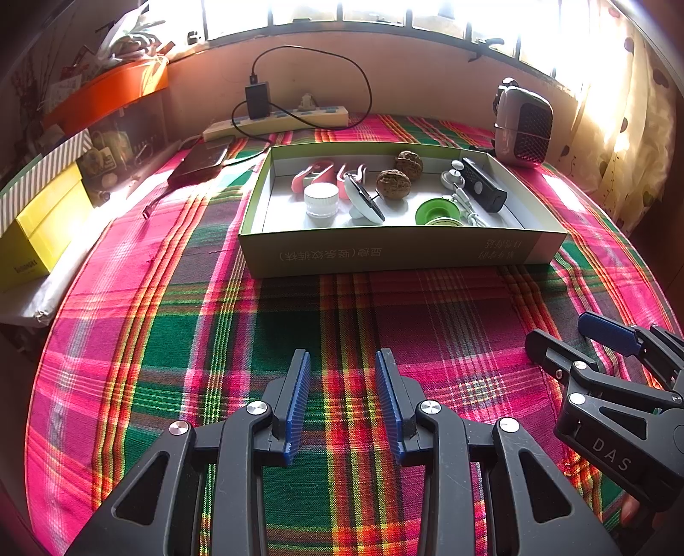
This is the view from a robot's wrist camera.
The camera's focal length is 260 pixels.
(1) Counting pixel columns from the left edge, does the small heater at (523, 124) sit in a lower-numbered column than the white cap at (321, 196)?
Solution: no
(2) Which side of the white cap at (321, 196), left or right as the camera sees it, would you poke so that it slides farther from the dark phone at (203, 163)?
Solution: left
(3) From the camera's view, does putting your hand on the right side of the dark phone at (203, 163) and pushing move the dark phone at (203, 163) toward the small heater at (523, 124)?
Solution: no
